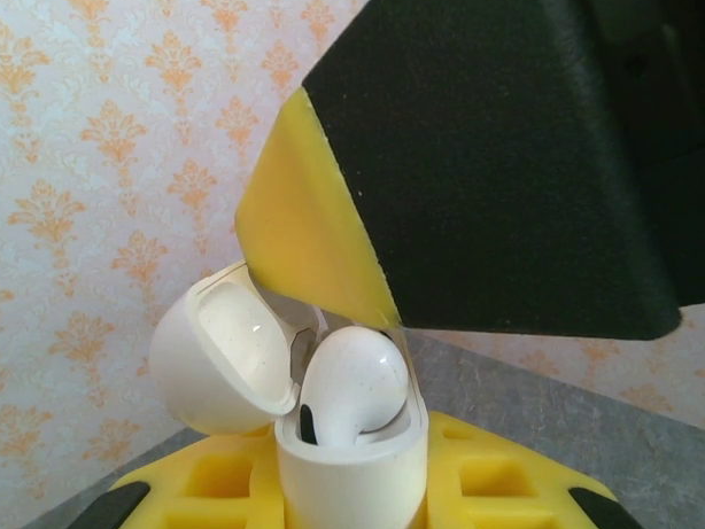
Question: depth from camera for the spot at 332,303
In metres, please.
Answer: About 0.068 metres from the camera.

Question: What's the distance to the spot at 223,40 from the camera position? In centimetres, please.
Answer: About 48.6 centimetres from the camera.

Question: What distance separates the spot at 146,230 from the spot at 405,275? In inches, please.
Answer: Looks like 18.1 inches.

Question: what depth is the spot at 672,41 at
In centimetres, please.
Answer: The camera is 4.9 centimetres from the spot at 672,41.

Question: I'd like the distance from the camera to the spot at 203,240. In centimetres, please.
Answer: The depth is 51.7 centimetres.

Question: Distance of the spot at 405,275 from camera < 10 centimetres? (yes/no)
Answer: yes

